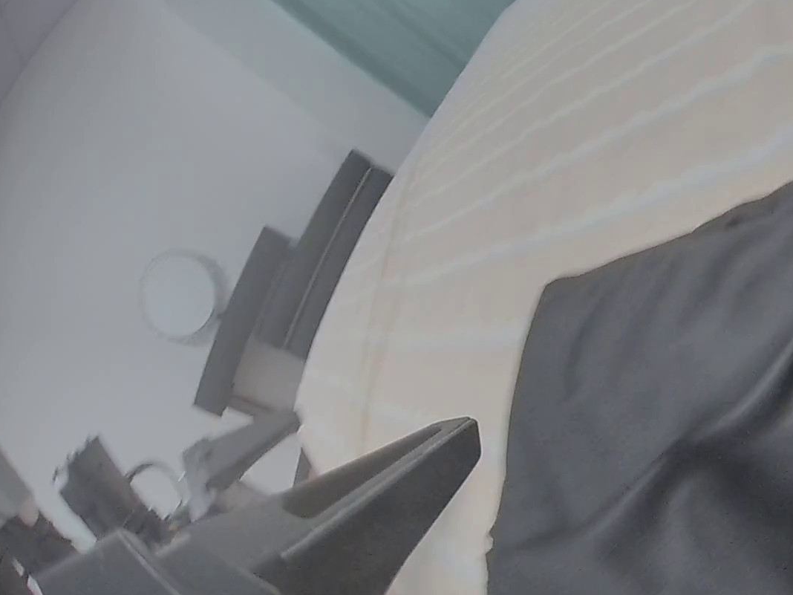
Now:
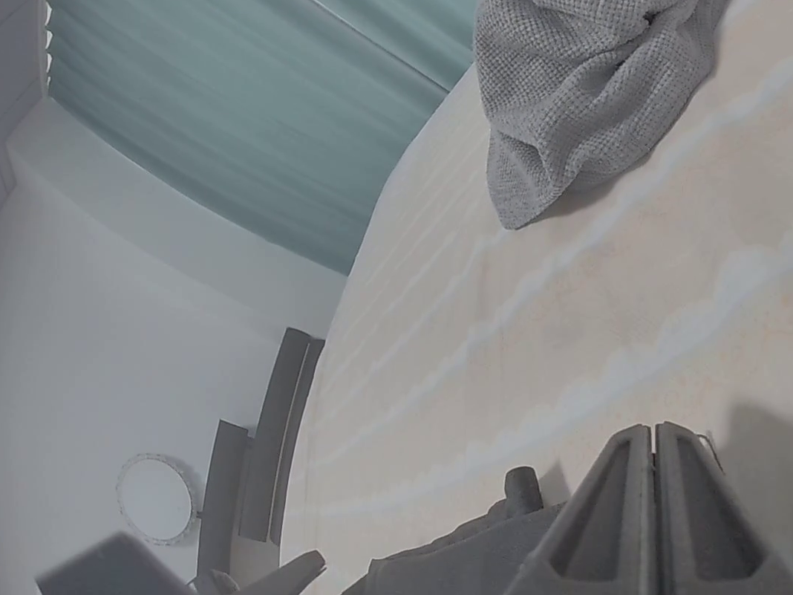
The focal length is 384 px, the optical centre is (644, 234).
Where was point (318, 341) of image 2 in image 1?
[381, 167]
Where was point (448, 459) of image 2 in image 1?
[736, 146]
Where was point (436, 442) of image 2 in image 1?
[703, 140]
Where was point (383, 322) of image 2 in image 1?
[549, 91]
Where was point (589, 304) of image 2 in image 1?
out of view
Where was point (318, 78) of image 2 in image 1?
out of view
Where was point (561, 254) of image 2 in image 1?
out of view
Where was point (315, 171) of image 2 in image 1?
out of view
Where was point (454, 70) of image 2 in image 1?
out of view
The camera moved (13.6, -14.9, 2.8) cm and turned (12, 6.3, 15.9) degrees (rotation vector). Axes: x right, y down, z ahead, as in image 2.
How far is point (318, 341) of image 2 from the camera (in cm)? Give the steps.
Same point in image 1: (381, 167)
Lens distortion: too large to triangulate
Depth by eye ≈ 183.4 cm
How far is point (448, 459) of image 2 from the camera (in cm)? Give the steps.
Same point in image 1: (736, 146)
Lens distortion: too large to triangulate
Depth by eye ≈ 19.5 cm
